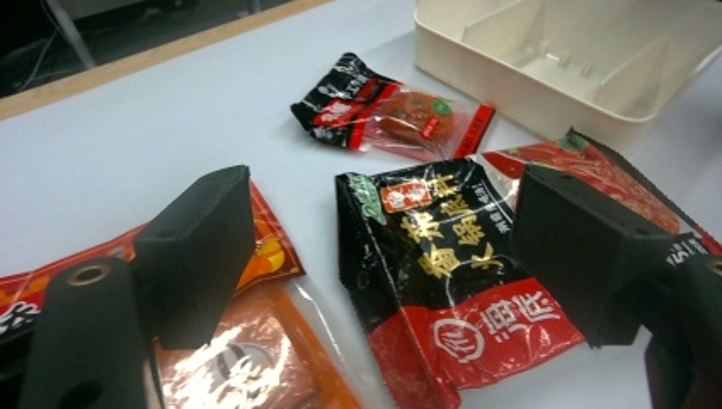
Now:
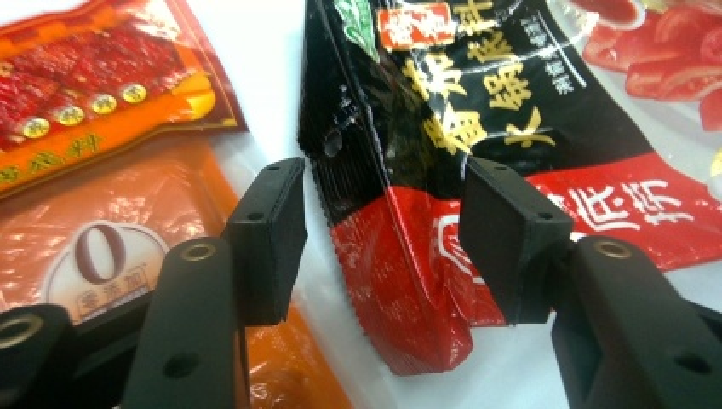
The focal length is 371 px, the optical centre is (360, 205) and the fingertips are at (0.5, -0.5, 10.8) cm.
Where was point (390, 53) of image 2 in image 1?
[392, 214]
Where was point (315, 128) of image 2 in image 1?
[350, 270]
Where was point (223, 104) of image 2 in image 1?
[289, 258]
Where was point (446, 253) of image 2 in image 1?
[441, 344]
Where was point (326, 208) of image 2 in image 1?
[362, 322]
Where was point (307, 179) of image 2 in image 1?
[346, 304]
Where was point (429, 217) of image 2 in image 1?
[428, 322]
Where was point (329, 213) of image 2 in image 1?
[365, 325]
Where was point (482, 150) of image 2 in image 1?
[458, 274]
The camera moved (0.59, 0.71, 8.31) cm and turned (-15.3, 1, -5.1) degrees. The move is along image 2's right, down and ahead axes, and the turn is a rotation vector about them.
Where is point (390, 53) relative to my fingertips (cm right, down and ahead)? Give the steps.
Same point in image 1: (392, 214)
Lens distortion: small
Without the rotation = (392, 214) rotated by (15.3, -1, 5.1) degrees = (390, 116)
Shift in y = 116 - 53 = 63 px
Pixels from centre = 116 - 205 = -89 px
Depth = (focal length × move down - pixels from centre × move ahead) / shift = (371 × 0.71 - (-89) × 8.31) / 63 = (263.41 - (-739.59)) / 63 = 1003 / 63 = 15.9 cm
Right of the camera = (x - centre x) × depth / focal length = (390 - 360) × 15.9 / 371 = 1.3 cm
Down from the camera = (y - centre y) × depth / focal length = (53 - 205) × 15.9 / 371 = -6.5 cm
From the fingertips = (right, down, depth) - fingertips = (1.3, -6.5, 15.9) - (0.5, -0.5, 10.8) = (0.8, -6.0, 5.1) cm
Would closing now pinch that exact spot? no
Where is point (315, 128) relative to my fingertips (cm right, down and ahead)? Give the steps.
Same point in image 1: (350, 270)
Lens distortion: small
Without the rotation = (350, 270) rotated by (15.3, -1, 5.1) degrees = (342, 169)
Shift in y = 169 - 128 = 41 px
Pixels from centre = 169 - 205 = -36 px
Depth = (focal length × move down - pixels from centre × move ahead) / shift = (371 × 0.71 - (-36) × 8.31) / 41 = (263.41 - (-299.16)) / 41 = 562.57 / 41 = 13.7 cm
Right of the camera = (x - centre x) × depth / focal length = (315 - 360) × 13.7 / 371 = -1.7 cm
Down from the camera = (y - centre y) × depth / focal length = (128 - 205) × 13.7 / 371 = -2.8 cm
From the fingertips = (right, down, depth) - fingertips = (-1.7, -2.8, 13.7) - (0.5, -0.5, 10.8) = (-2.2, -2.3, 2.9) cm
Would closing now pinch that exact spot? no
